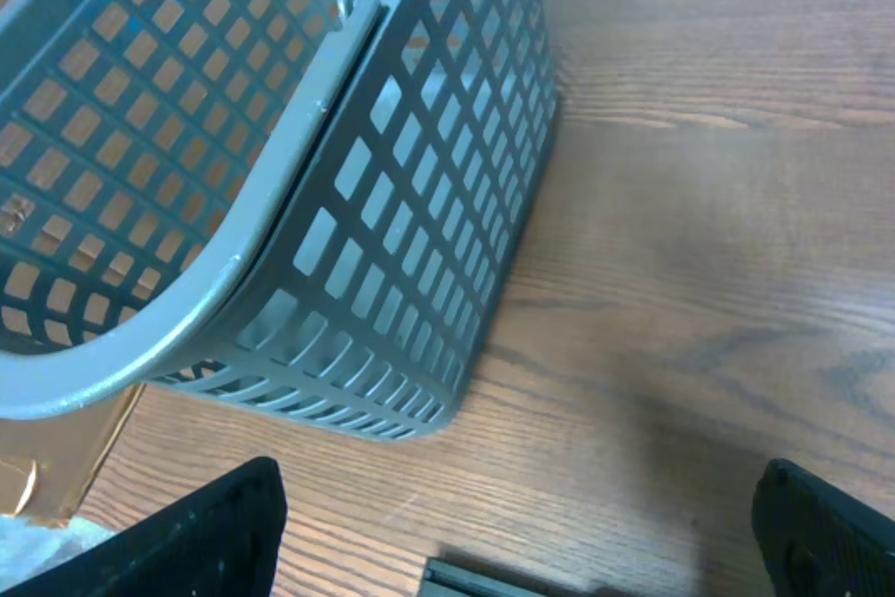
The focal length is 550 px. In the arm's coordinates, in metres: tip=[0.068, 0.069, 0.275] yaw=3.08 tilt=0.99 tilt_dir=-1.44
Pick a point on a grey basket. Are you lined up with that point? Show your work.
Grey basket: at (260, 161)
Spot straight below the gripper: (636, 564)
Error right in the picture ≈ -0.087 m
Error up in the picture ≈ 0.104 m
Picture right, in the arm's axes = (cos(yaw), sin(yaw)) = (cos(3.08), sin(3.08)) = (-0.998, 0.062)
Picture up, in the arm's axes = (-sin(yaw), cos(yaw)) = (-0.062, -0.998)
Move = error right × picture right + error up × picture up = -0.087 × (-0.998, 0.062) + 0.104 × (-0.062, -0.998) = (0.080, -0.109) m
Target = tip + move = (0.068, 0.069) + (0.080, -0.109) = (0.148, -0.040) m
Distance to move = √(0.080² + (-0.109)²) = 0.135 m
Lined up (within 0.02 m)? 0.135 ≥ 0.02, so no
